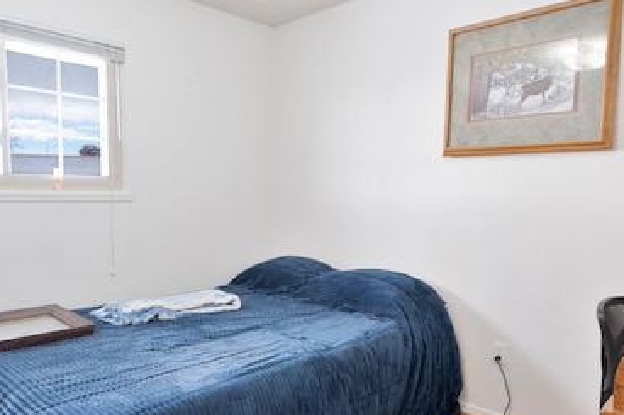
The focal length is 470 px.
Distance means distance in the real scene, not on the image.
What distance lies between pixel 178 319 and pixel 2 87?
156 centimetres

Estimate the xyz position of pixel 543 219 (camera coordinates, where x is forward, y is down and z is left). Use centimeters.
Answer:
(232, 6, -118)

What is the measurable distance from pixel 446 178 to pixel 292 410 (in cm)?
160

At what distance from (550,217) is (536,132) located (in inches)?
17.2

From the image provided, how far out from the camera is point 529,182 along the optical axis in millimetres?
2374

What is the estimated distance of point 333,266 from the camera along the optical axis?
3.37 m

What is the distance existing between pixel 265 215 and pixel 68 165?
147cm

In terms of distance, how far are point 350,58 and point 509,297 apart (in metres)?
1.89

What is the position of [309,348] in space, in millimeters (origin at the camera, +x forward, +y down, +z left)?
(2020, 619, 7)

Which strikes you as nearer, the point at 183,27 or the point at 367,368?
the point at 367,368

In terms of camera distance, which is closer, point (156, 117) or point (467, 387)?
point (467, 387)

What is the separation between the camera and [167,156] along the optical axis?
3217 mm

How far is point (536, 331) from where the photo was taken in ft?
7.65

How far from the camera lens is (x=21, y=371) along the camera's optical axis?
1.73 metres

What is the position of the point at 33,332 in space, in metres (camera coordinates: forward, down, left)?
(2.14, 0.57, 1.24)

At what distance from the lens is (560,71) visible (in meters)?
2.25

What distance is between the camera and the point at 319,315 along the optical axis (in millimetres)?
2560

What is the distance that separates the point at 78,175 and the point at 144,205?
1.37 ft

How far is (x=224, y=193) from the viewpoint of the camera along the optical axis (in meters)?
3.54

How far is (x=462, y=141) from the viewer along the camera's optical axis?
8.63 ft

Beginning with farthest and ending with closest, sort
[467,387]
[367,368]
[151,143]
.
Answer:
[151,143] → [467,387] → [367,368]

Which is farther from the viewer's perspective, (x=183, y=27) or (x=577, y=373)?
(x=183, y=27)

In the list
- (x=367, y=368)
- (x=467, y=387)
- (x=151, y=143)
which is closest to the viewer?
(x=367, y=368)
